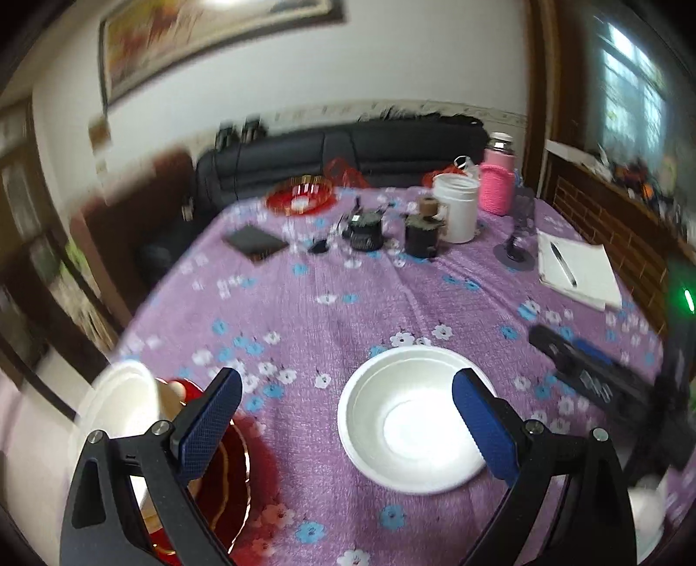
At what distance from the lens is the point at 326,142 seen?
1.277 m

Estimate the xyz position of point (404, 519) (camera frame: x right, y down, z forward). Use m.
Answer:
(0.046, 0.183, 0.155)

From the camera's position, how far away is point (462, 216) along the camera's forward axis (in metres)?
0.408

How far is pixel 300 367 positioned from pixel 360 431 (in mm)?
108

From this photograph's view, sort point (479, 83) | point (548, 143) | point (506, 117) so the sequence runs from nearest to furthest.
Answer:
point (548, 143) → point (479, 83) → point (506, 117)

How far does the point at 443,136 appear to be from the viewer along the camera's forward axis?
1.238 metres

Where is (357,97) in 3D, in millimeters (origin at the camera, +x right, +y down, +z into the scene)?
(61, -1173, 1293)

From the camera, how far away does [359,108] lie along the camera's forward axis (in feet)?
4.399

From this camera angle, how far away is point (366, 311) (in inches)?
13.21

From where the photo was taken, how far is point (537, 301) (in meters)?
0.319

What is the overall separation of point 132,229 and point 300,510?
1451 mm

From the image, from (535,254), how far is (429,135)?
1166 mm

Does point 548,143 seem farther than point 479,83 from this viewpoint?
No

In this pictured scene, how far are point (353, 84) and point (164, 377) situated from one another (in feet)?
5.515

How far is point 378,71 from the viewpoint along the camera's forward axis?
1.176m

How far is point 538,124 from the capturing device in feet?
3.451

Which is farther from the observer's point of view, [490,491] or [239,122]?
[239,122]

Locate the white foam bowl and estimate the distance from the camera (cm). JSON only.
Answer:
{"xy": [411, 420], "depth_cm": 22.5}
